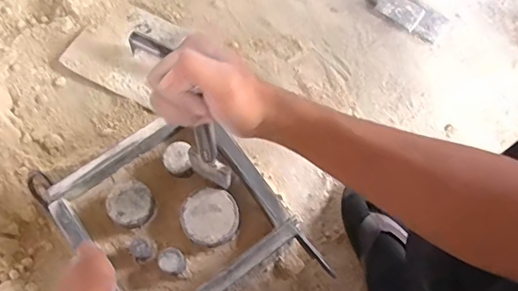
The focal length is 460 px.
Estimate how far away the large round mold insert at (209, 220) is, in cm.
61.5
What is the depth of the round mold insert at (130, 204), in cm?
61.5
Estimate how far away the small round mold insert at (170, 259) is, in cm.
59.0
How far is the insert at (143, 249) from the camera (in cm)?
59.5
